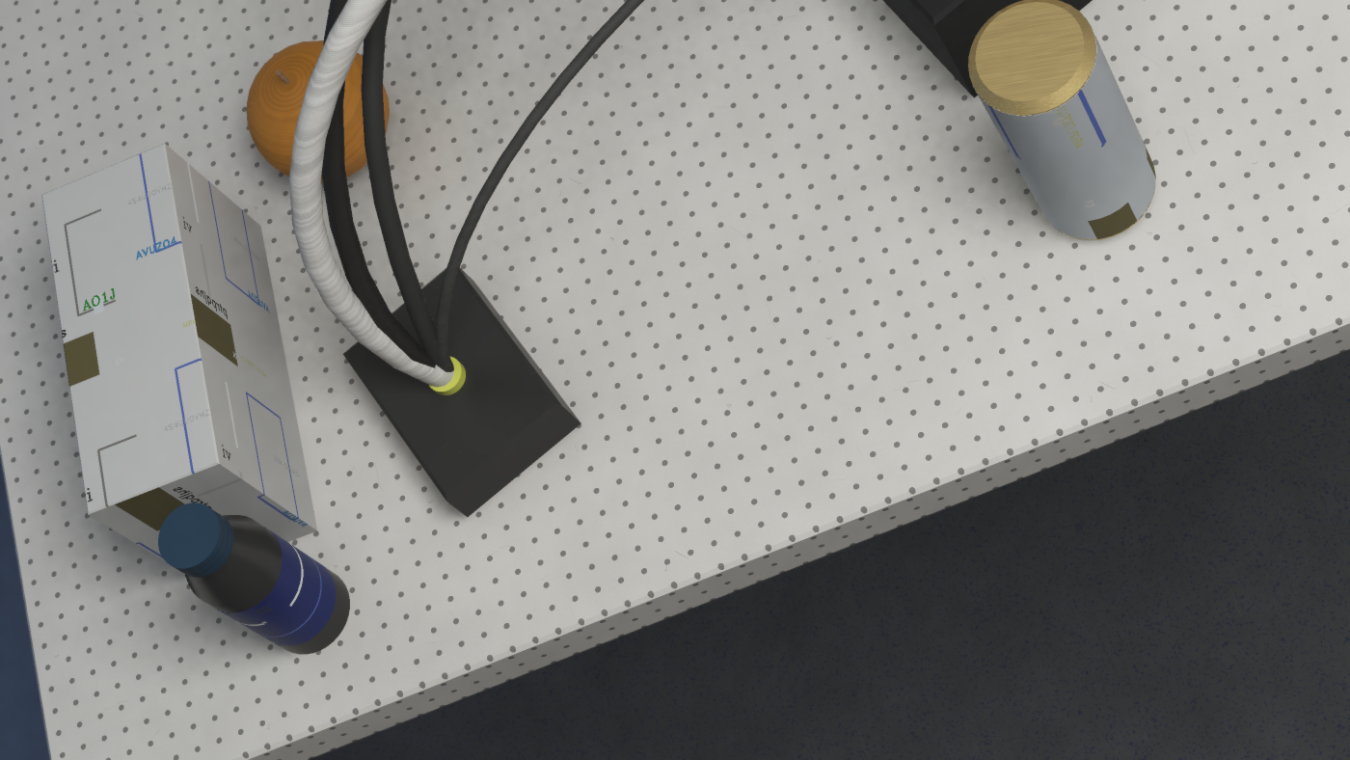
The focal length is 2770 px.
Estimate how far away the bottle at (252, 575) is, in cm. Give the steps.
Physical span ≈ 4.1 cm
Edge pixels: (227, 615), (278, 537)
Span in pixels = √((278 − 227)² + (615 − 537)²) = 93 px
Distance from the camera = focal length × physical span ÷ span in pixels = 2770 × 4.1 ÷ 93 = 122.1 cm
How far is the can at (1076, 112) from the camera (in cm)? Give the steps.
Physical span ≈ 5.2 cm
Edge pixels: (1007, 147), (1120, 91)
Span in pixels = √((1120 − 1007)² + (147 − 91)²) = 126 px
Distance from the camera = focal length × physical span ÷ span in pixels = 2770 × 5.2 ÷ 126 = 114.3 cm
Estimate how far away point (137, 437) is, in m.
1.249
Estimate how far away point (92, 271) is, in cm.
129.2
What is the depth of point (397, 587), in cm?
128.8
